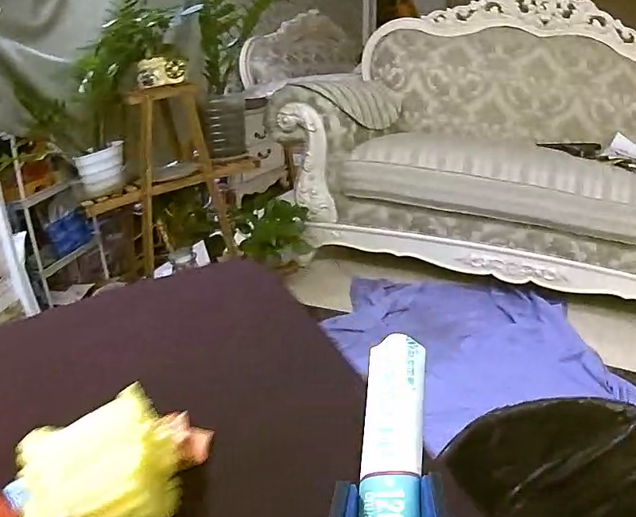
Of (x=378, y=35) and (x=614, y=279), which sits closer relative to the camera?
(x=614, y=279)

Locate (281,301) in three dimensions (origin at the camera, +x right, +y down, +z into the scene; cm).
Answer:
(-2.7, 3.1, 35.8)

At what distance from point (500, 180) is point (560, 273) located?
1.210 feet

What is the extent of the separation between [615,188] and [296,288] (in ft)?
3.721

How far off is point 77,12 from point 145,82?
378 mm

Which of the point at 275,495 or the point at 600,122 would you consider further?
the point at 600,122

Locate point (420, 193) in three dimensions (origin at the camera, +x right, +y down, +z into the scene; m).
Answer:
(0.332, -0.221, 1.585)

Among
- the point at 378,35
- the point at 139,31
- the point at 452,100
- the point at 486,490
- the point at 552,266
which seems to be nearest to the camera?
the point at 486,490

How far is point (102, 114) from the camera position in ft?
4.301

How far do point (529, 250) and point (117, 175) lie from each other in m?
1.301

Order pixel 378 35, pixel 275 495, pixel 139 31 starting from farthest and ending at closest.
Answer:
pixel 378 35
pixel 139 31
pixel 275 495

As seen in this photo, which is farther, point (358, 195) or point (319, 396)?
point (358, 195)

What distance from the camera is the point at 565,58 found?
1794 millimetres

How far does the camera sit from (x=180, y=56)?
1.354 meters

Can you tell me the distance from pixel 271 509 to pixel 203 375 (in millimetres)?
112

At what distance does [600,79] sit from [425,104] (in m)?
0.775

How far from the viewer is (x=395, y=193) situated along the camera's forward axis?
1.632m

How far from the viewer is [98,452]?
157 millimetres

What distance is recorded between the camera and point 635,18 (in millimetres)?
3749

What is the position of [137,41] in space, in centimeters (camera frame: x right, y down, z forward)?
(-55.3, -68.2, 131.5)

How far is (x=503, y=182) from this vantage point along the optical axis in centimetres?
145.0

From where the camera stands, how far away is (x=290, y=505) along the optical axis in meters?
0.187

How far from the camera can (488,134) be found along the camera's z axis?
6.463ft
